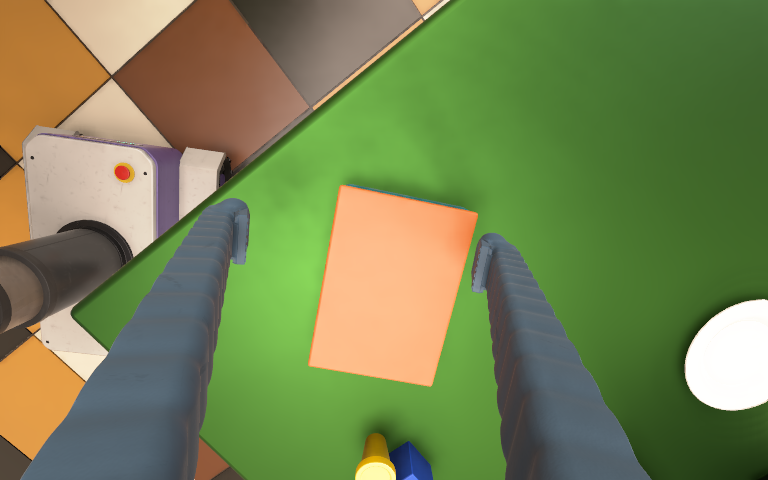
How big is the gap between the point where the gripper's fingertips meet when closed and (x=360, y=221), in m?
0.045

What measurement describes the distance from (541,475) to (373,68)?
35.6 centimetres

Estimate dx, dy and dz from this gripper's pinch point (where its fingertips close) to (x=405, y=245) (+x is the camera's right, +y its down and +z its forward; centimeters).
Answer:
(3.8, 0.3, 4.6)

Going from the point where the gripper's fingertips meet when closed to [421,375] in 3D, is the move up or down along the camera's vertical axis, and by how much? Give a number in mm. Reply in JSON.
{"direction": "down", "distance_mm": 147}

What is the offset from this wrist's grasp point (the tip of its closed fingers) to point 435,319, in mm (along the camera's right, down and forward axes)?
(71, 82, 66)

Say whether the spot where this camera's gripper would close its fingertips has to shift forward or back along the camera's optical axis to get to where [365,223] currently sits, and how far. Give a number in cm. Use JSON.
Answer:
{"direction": "forward", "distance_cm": 4.0}

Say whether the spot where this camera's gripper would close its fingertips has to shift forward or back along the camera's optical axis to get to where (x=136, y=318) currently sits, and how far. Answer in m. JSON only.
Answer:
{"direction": "back", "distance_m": 0.201}

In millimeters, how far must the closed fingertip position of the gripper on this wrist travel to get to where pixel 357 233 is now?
44

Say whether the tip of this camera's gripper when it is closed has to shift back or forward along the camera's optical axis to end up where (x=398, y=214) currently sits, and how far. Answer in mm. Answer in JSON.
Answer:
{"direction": "forward", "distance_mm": 39}

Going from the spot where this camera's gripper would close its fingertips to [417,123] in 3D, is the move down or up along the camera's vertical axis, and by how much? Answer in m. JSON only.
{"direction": "up", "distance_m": 0.123}

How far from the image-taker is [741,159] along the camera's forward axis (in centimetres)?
37.7

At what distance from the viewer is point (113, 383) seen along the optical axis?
0.074 m

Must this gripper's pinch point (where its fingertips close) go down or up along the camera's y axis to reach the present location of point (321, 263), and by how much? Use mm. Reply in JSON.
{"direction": "down", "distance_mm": 24}

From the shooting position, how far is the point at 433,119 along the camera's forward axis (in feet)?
1.179

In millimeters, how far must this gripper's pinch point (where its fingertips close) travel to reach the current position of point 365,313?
97

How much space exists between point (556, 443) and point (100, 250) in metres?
1.007

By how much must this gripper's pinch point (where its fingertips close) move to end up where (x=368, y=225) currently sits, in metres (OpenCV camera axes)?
(0.002, -0.017, 0.041)

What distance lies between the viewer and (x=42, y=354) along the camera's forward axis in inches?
46.60

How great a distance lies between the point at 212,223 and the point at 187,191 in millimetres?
851

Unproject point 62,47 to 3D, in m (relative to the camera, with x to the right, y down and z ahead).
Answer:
(-0.896, -0.536, 0.971)
